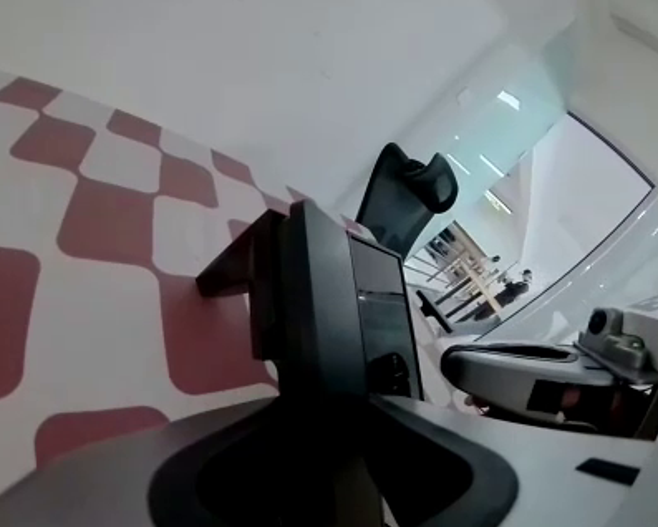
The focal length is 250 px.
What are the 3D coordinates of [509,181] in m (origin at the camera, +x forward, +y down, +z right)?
(2.804, -1.099, 2.360)

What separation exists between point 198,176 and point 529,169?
3310 millimetres

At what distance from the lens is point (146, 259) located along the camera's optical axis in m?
0.153

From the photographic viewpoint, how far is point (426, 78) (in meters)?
0.939

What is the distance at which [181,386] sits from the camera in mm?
117

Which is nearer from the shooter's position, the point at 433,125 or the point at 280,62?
the point at 280,62

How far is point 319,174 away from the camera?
44.86 inches

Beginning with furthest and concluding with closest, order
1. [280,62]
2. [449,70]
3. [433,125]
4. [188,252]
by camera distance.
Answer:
[433,125] → [449,70] → [280,62] → [188,252]

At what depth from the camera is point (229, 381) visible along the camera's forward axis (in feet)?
0.457

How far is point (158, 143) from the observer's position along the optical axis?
24.8 cm

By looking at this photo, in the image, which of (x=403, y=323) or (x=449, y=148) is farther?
(x=449, y=148)

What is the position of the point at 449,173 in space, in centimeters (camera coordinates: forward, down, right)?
(91.4, -36.3, 47.9)

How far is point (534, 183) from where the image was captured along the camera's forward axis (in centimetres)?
236.3

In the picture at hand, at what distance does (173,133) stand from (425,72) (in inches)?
43.43

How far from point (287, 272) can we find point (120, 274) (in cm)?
12.1

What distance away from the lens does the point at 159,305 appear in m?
0.140

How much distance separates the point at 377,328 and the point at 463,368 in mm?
69

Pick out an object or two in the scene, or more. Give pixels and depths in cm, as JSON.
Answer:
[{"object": "handset", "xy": [312, 305], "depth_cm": 9.4}]
